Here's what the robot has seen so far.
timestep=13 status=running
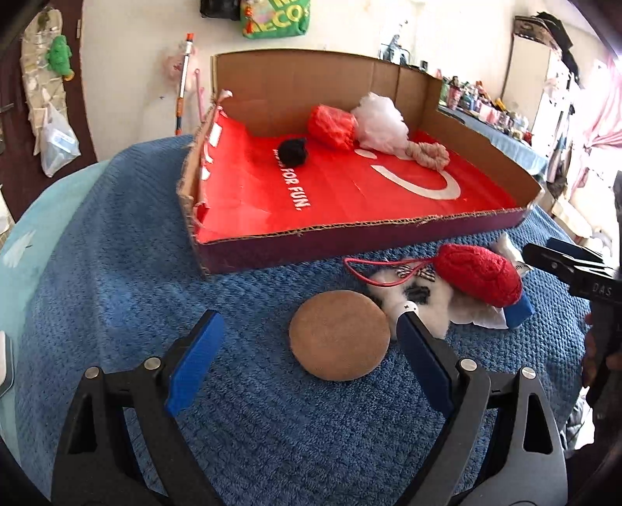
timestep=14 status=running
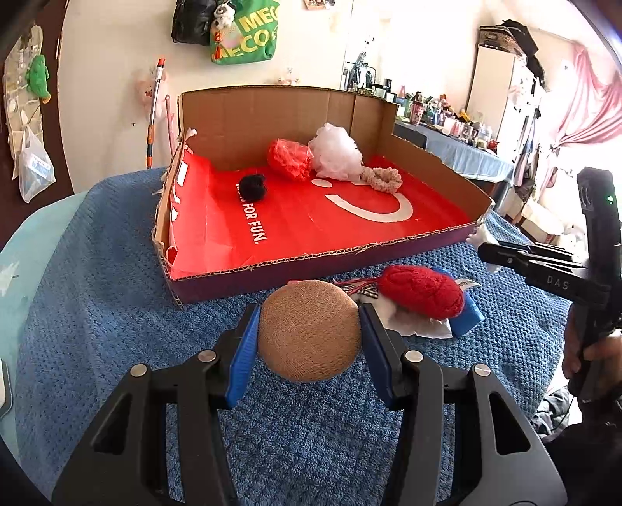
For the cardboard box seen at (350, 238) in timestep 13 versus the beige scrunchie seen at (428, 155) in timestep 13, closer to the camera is the cardboard box.
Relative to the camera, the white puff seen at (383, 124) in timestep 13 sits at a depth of 288 mm.
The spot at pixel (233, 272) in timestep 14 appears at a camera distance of 148 mm.
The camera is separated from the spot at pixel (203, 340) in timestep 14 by 146 mm.
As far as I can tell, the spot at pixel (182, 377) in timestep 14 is 62 mm from the camera.
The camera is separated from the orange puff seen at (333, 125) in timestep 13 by 273 mm.
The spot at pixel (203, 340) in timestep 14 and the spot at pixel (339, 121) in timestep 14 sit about 387 mm from each other.
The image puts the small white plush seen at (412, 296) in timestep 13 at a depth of 140 mm.
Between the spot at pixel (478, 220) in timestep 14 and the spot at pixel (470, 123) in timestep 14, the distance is 1751 mm.
